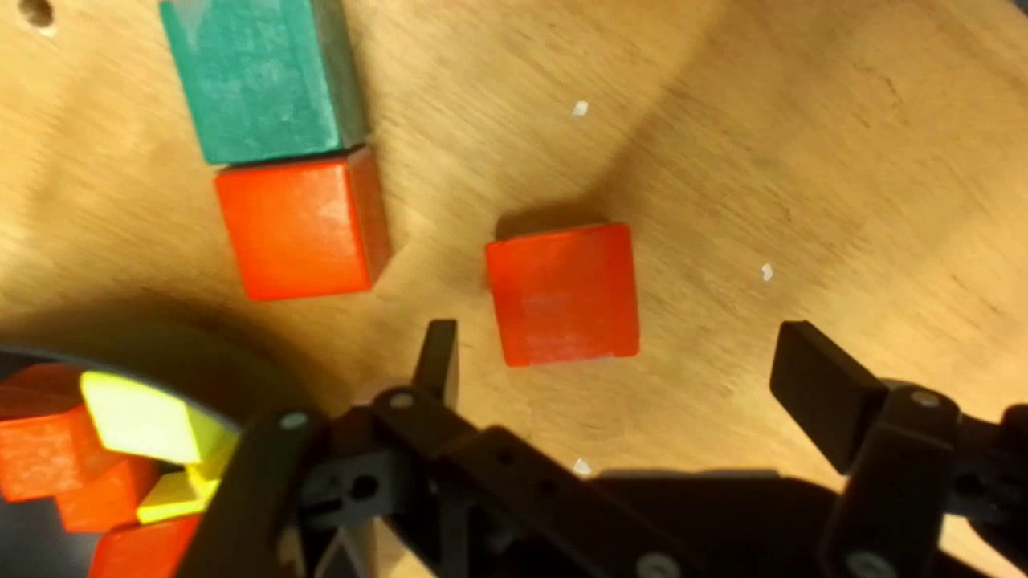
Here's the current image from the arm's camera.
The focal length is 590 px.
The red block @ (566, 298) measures 4 cm across.
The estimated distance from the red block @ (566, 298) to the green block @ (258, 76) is 10 cm.
